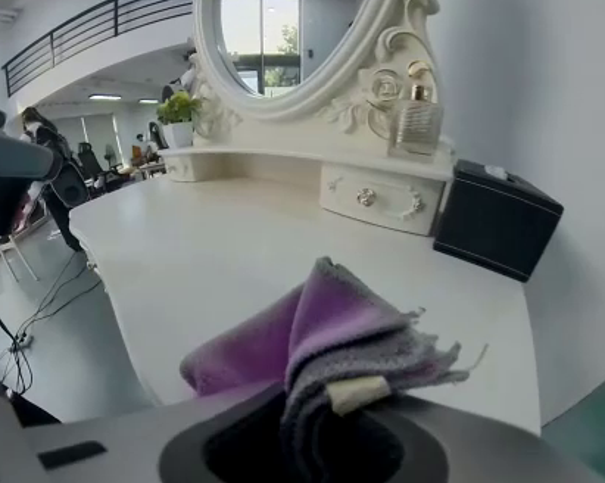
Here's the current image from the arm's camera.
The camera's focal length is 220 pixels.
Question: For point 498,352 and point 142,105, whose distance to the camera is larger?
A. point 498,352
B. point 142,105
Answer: B.

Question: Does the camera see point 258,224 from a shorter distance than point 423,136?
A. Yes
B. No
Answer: B.

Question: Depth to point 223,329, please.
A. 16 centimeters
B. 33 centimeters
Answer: A.

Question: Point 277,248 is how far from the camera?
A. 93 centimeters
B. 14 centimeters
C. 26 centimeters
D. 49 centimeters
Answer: C.

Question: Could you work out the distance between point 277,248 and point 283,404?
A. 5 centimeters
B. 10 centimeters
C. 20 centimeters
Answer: C.

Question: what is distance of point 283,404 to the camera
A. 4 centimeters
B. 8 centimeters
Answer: B.

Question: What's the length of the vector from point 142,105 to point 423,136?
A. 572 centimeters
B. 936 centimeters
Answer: A.

